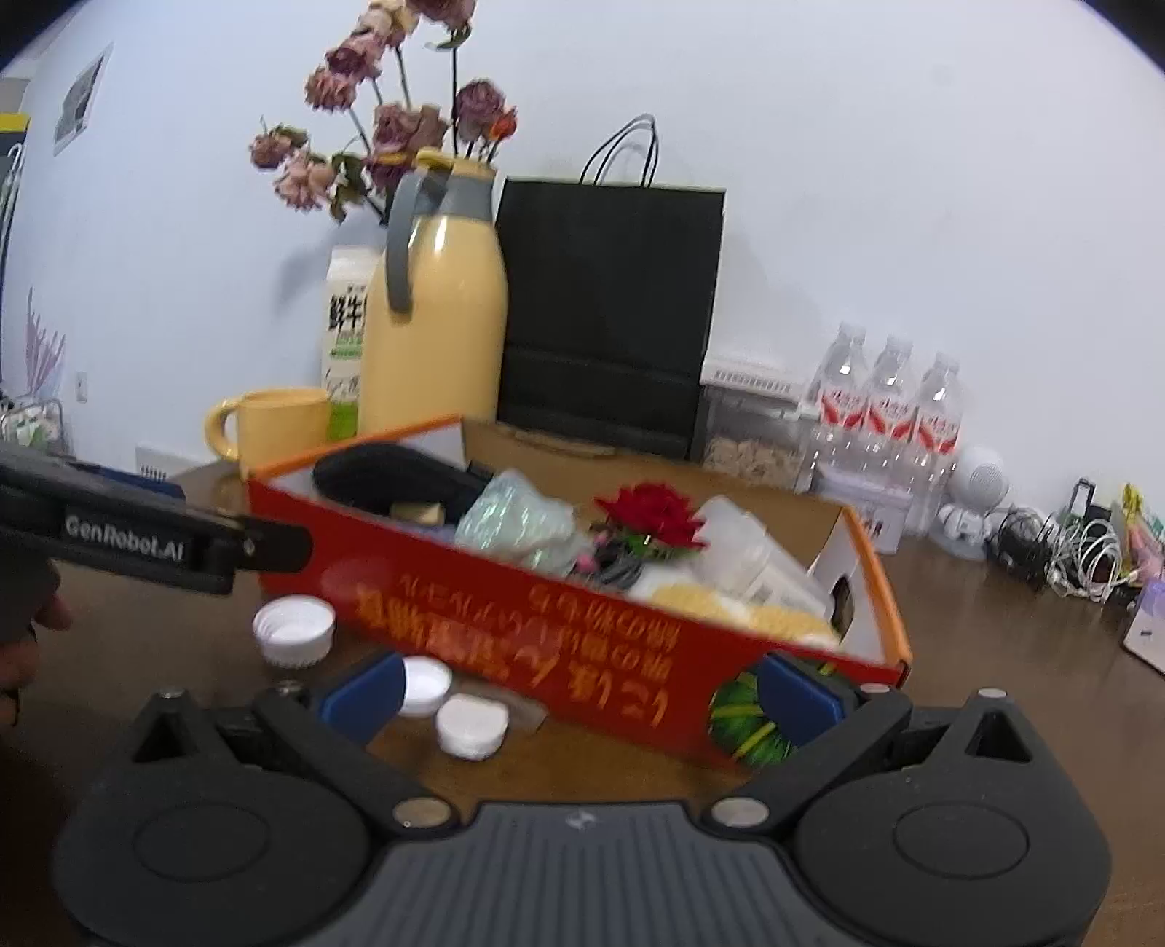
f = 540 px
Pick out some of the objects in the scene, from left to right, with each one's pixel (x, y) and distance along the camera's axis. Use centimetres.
dried pink flower: [269, 150]; 48.2 cm
yellow mug: [274, 425]; 41.4 cm
white plastic bottle cap: [296, 631]; 22.7 cm
dried pink flower: [305, 183]; 44.4 cm
white plastic bottle cap: [428, 680]; 22.3 cm
yellow thermos jug: [433, 338]; 43.6 cm
white plastic bottle cap: [469, 727]; 19.9 cm
dried pink flower: [479, 103]; 41.3 cm
black paper bag: [611, 288]; 52.4 cm
red cardboard box: [620, 666]; 20.4 cm
red rose flower: [657, 512]; 26.5 cm
clear plastic container: [739, 558]; 26.9 cm
clear plastic bottle: [837, 387]; 55.4 cm
clear plastic bottle: [888, 422]; 53.7 cm
clear plastic bottle: [927, 470]; 53.9 cm
small white fan: [978, 483]; 51.1 cm

